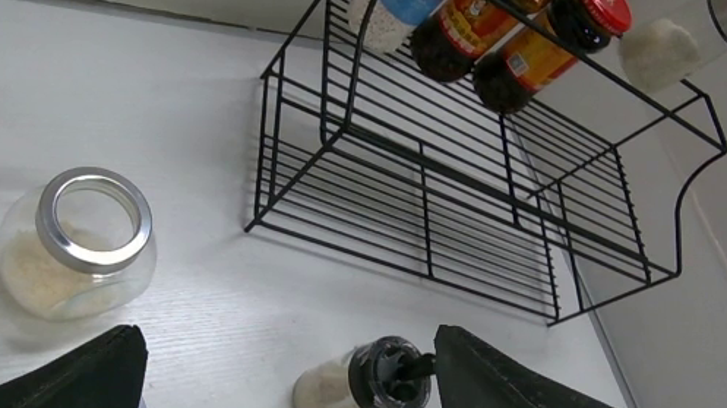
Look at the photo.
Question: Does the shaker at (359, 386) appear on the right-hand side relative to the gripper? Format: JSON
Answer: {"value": true}

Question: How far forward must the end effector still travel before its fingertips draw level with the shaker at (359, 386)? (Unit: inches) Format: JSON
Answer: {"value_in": 4.7}

